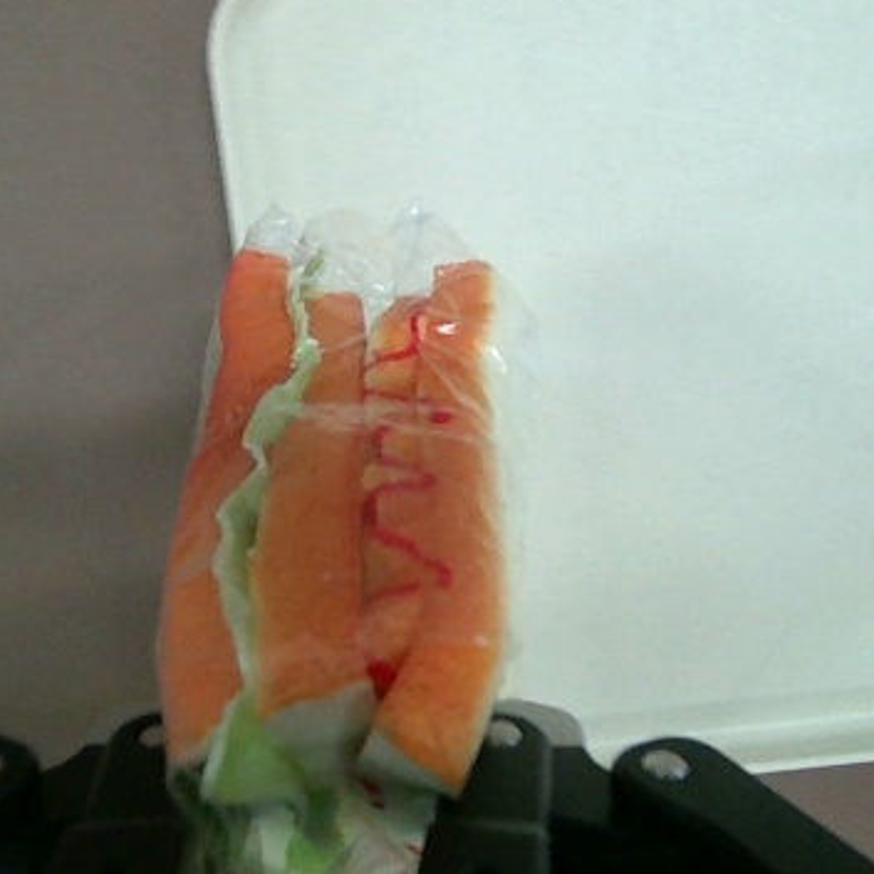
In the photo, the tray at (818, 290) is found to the right of the gripper.
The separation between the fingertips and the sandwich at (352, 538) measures 0.055 m.
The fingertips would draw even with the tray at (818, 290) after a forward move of 0.139 m.
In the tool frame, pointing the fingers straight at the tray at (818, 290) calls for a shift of 0.132 m to the right and 0.049 m up.
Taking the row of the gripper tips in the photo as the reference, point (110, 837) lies below it.
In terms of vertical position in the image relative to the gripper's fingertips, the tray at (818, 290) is further up.
